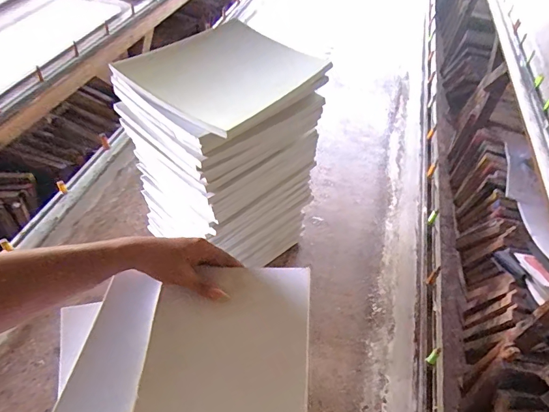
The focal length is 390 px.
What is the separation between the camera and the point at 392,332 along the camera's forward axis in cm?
77.7

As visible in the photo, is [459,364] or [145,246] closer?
[145,246]

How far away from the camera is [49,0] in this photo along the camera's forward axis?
147.8cm

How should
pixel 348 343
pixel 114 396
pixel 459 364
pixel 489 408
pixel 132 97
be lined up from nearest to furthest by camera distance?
pixel 114 396 < pixel 132 97 < pixel 348 343 < pixel 489 408 < pixel 459 364

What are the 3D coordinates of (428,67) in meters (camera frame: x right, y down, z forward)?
(0.553, -0.495, 1.433)

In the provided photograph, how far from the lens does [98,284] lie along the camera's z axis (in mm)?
517

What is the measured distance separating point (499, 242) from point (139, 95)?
148.5 cm

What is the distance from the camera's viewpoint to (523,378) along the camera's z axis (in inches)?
44.94

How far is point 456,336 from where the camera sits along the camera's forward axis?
1.58 m

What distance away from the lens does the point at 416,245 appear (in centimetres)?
93.0

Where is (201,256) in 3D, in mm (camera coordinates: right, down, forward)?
(-103, 72, 548)

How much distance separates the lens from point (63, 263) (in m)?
0.49

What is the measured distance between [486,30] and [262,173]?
222.6cm

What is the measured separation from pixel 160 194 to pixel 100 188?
27.4 cm

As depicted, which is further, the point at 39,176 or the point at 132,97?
the point at 39,176

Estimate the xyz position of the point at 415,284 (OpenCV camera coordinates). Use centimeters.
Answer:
(31.4, 17.7, 86.5)

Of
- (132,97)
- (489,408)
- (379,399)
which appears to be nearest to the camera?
(132,97)

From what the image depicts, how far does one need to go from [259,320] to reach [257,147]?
0.871 ft

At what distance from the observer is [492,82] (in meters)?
1.79

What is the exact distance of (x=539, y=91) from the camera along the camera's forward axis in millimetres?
1360

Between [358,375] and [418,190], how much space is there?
53.8 cm

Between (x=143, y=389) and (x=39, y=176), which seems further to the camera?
(x=39, y=176)

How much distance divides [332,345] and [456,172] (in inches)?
64.98
